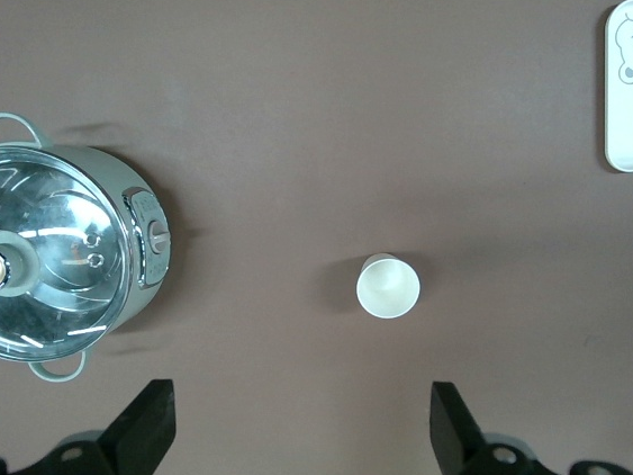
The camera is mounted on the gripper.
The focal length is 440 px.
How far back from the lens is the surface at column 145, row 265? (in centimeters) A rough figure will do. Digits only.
52
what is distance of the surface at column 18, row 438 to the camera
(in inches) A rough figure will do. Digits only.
26
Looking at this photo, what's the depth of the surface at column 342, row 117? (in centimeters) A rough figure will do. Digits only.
59
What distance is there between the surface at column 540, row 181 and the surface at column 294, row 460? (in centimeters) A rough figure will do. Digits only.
55
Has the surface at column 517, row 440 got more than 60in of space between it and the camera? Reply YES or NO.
NO.
